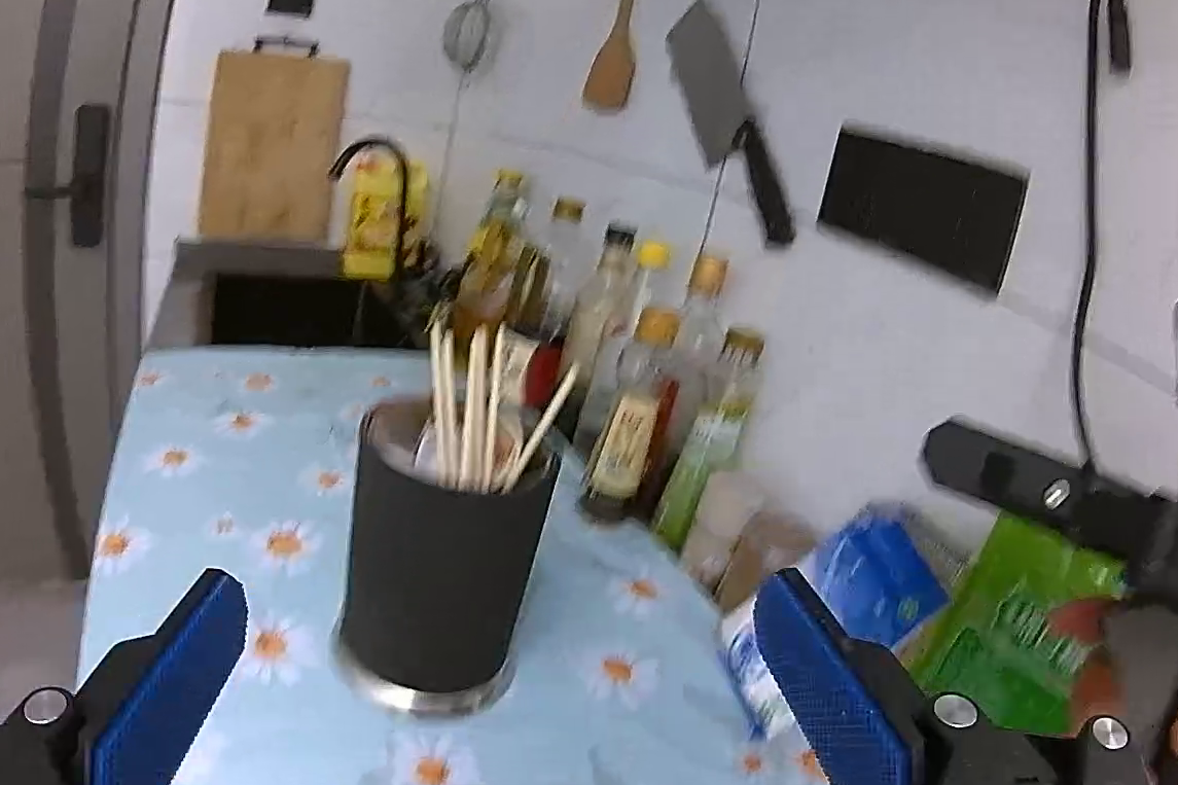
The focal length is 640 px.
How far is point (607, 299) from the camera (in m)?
0.66
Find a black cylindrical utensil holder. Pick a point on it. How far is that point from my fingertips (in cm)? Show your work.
Where the fingertips would meet: pixel (505, 566), depth: about 13.1 cm
Black cylindrical utensil holder: pixel (441, 564), depth: about 30.5 cm
Forward = object depth - fingertip depth = 30.5 - 13.1 = 17.4 cm
Right of the fingertips: about -3.2 cm
Down from the fingertips: about 4.6 cm
Total distance = sqrt(forward^2 + right^2 + down^2) = sqrt(17.4^2 + (-3.2)^2 + 4.6^2) = 18.3 cm
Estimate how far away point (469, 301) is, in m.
0.82
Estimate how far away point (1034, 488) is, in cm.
11.4
